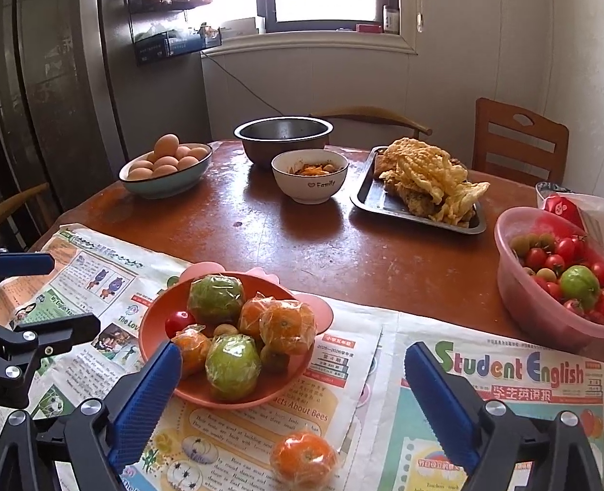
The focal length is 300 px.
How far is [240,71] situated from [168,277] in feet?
3.726

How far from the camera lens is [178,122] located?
104.9cm

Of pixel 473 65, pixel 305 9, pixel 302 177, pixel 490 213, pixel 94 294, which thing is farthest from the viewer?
pixel 305 9

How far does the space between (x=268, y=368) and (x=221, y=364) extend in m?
0.040

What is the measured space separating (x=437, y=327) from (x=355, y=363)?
0.088 metres

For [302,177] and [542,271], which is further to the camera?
[302,177]

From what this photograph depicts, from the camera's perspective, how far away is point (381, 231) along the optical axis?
1.280 ft

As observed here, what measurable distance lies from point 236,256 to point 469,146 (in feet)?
3.812

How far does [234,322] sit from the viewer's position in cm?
25.2

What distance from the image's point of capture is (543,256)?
277 mm

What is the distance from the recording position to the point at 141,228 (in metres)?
0.411

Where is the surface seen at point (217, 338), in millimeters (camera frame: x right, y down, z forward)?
(-66, 72, 219)

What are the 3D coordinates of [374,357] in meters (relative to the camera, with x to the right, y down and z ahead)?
(0.063, 0.095, 0.239)

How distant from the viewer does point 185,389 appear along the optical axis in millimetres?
201

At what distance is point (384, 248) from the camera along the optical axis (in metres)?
0.361

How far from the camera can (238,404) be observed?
18.1 cm

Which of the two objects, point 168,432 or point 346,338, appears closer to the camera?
point 168,432
